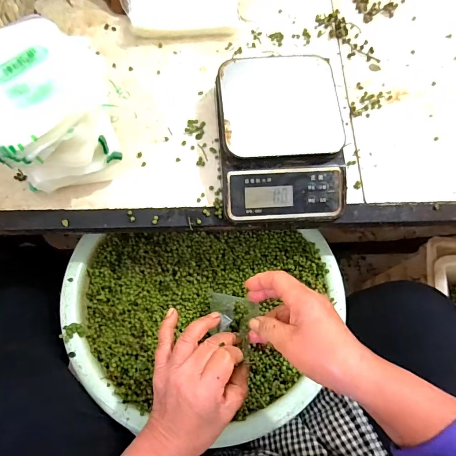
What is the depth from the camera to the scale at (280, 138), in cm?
44.6
